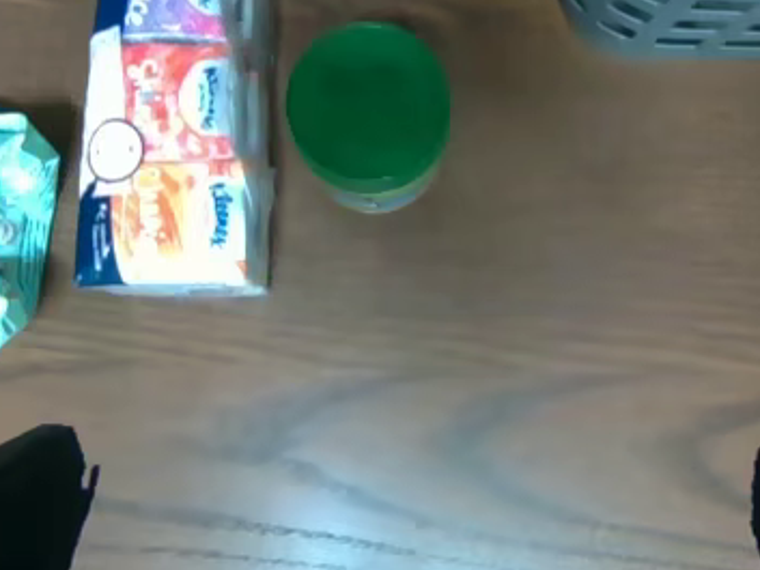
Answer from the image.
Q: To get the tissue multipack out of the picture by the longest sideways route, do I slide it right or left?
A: right
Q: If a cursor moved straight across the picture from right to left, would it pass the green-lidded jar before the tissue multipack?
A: yes
